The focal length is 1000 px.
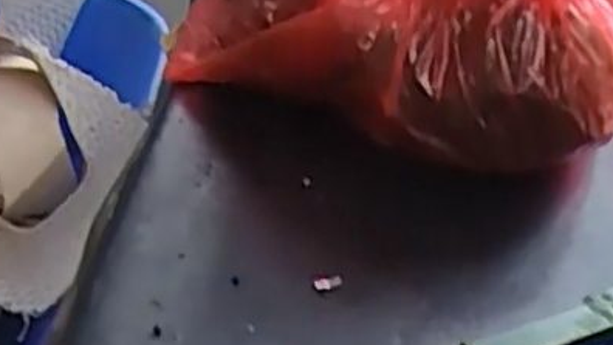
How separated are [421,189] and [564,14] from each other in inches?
4.44

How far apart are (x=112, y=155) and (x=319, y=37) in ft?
0.761

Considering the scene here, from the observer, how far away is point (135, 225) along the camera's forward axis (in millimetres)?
472

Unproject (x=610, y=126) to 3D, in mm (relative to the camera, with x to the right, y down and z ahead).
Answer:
(158, -25, 535)

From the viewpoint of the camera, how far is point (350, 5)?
1.637ft

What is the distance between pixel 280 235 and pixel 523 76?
14.2 centimetres

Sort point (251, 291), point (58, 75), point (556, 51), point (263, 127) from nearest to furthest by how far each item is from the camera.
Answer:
1. point (251, 291)
2. point (556, 51)
3. point (263, 127)
4. point (58, 75)

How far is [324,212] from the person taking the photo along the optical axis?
0.505m

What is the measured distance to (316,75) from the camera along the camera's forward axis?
0.525 metres

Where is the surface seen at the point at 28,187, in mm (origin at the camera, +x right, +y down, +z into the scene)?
(-203, 11, 720)

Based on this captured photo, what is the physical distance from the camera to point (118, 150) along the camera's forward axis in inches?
26.64

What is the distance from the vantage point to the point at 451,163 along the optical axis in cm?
54.0

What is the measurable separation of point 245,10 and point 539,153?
0.177 metres

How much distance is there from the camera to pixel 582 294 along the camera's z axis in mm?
486

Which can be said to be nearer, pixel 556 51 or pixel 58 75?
pixel 556 51

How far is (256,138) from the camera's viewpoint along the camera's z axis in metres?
0.546

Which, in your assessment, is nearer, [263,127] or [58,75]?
[263,127]

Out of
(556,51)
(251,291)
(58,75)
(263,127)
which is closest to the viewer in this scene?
(251,291)

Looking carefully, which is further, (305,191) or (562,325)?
(305,191)

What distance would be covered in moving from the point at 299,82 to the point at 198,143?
2.49 inches

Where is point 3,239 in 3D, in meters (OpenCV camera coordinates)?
(-0.206, 0.045, 0.671)

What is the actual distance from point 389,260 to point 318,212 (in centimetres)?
4.4

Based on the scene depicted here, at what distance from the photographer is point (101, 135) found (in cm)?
68.2
